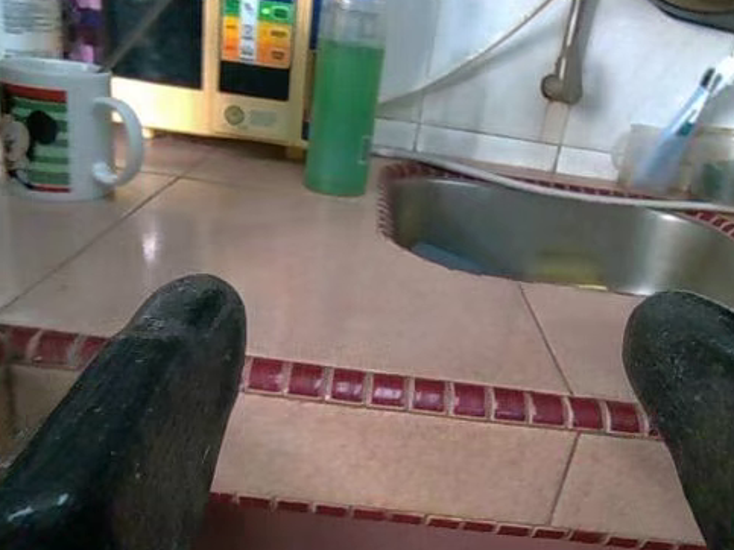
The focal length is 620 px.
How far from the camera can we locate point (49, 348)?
292mm

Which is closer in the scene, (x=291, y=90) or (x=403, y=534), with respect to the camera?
(x=403, y=534)

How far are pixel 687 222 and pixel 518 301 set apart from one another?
446 mm

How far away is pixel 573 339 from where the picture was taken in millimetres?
361

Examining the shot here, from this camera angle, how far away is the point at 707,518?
81mm

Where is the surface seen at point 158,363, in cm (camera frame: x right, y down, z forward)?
(-2.4, 1.0, 7.3)

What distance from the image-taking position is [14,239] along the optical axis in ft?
1.27

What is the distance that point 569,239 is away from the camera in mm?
762

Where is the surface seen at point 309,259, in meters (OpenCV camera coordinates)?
(-0.040, -0.011, 0.425)

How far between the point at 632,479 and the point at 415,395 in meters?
0.12

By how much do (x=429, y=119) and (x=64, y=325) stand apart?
1.932ft

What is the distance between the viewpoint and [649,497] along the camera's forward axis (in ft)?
1.00

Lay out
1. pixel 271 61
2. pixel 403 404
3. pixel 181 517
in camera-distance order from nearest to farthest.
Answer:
pixel 181 517 → pixel 403 404 → pixel 271 61

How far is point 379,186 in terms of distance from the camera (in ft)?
2.06

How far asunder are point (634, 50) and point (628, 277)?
29.1cm

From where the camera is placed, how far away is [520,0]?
742 millimetres

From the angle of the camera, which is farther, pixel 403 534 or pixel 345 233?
pixel 345 233

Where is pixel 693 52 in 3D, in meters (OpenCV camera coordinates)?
(0.421, -0.287, 0.761)

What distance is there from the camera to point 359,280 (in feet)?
1.32

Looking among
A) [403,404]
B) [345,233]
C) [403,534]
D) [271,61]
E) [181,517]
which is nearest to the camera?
[181,517]

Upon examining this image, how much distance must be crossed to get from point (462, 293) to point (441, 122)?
1.478 feet

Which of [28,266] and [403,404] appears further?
[28,266]

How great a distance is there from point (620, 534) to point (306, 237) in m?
0.28
